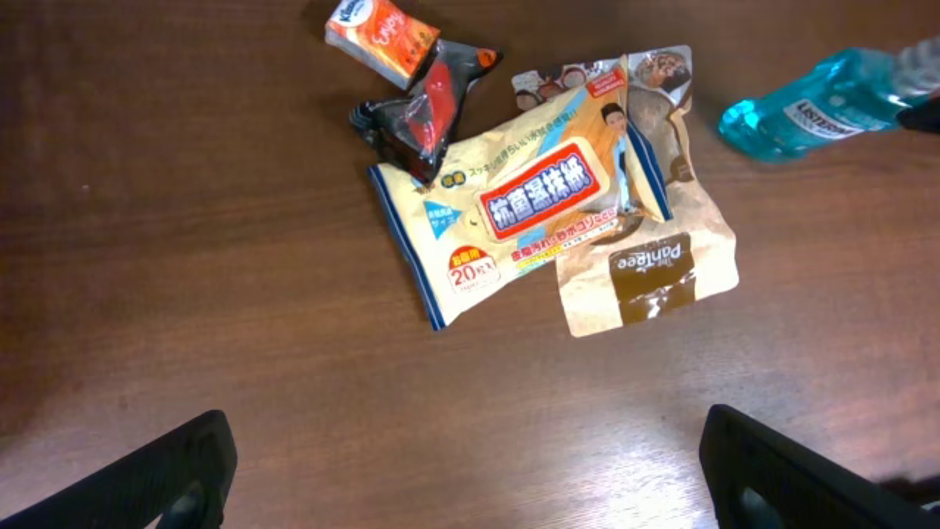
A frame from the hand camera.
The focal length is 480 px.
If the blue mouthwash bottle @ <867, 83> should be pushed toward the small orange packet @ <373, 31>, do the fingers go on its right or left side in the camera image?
right

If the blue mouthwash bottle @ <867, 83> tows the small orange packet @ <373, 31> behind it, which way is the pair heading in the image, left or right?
right

